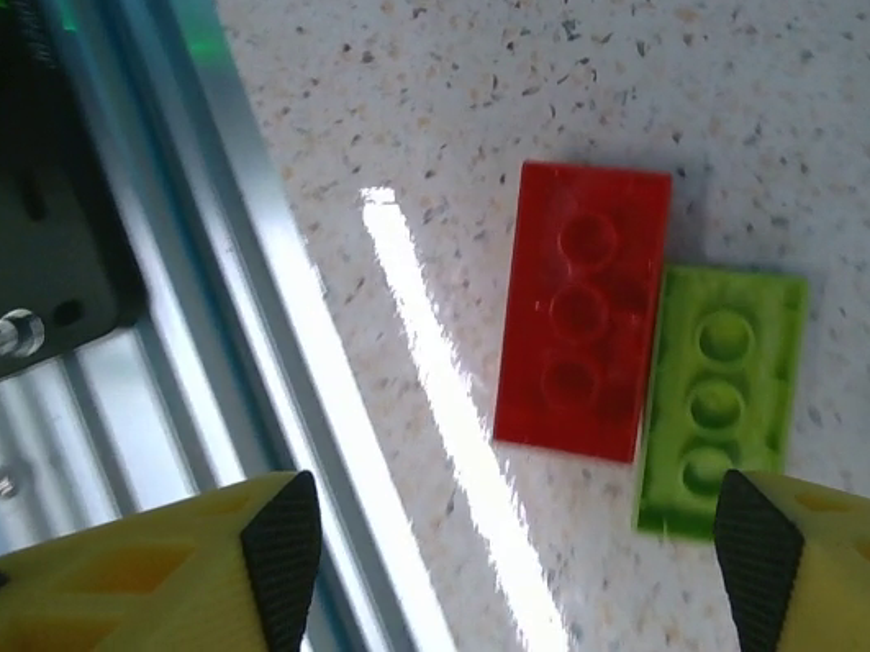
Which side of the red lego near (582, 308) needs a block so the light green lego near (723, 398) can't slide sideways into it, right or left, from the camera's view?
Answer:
right
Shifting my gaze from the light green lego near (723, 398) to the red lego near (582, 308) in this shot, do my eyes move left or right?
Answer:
left
